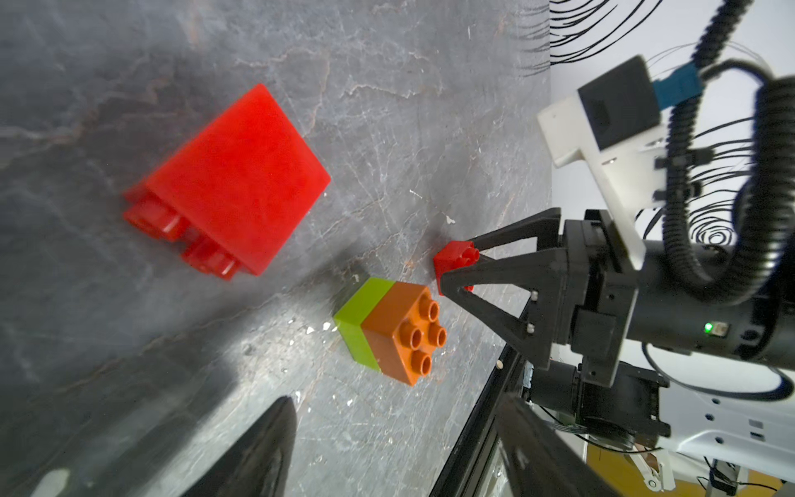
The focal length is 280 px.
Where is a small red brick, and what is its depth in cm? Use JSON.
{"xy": [452, 258], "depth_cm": 20.4}
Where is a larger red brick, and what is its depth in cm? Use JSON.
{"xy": [232, 181], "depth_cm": 7.0}
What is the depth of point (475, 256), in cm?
21.5
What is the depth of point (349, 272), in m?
0.145
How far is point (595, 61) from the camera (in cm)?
48.6
